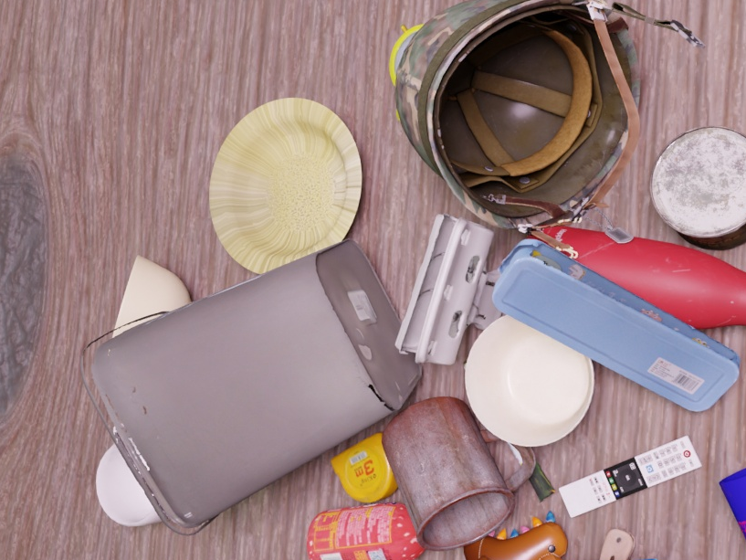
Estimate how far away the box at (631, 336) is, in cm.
68.0
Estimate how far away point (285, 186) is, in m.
0.857
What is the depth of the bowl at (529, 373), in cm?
74.0
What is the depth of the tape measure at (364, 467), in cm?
81.5
